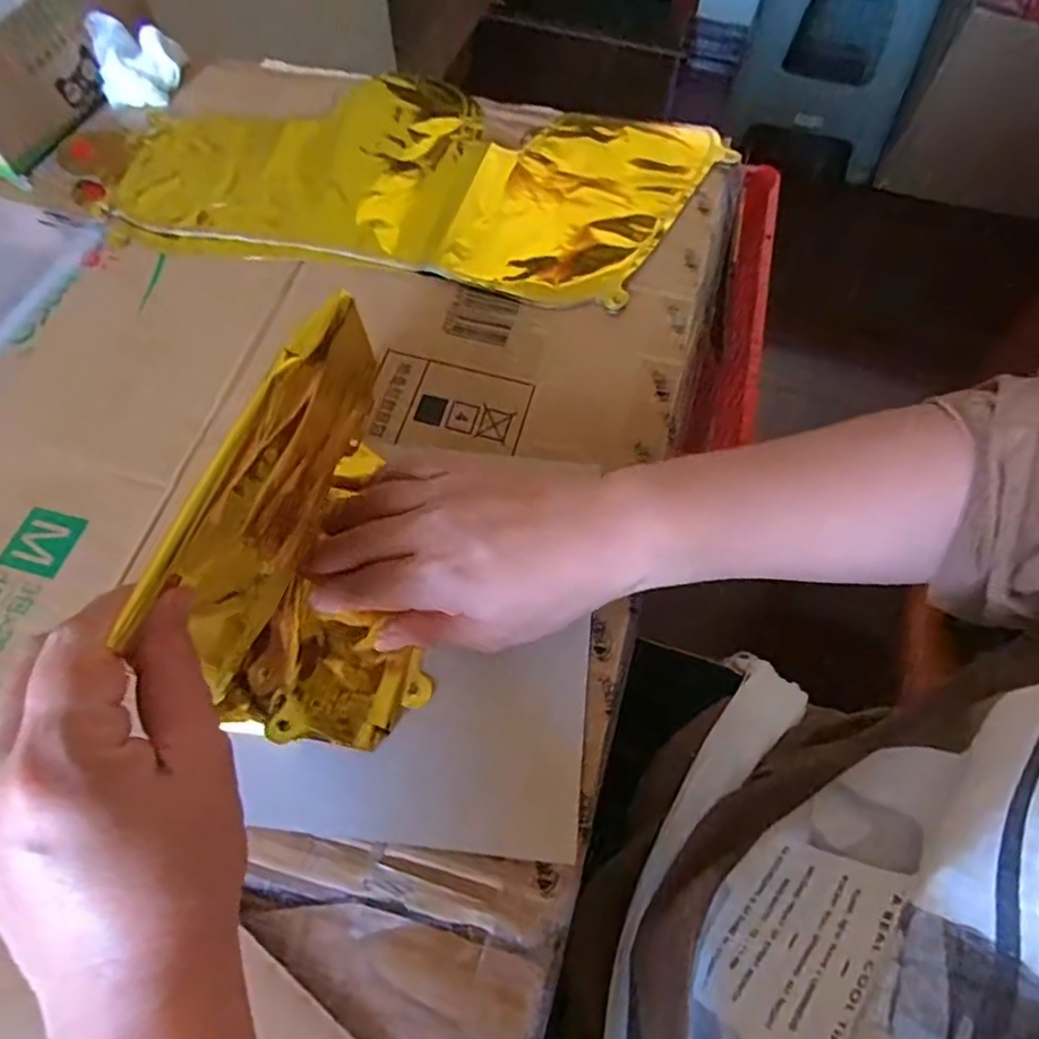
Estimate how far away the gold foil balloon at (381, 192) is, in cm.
45.0
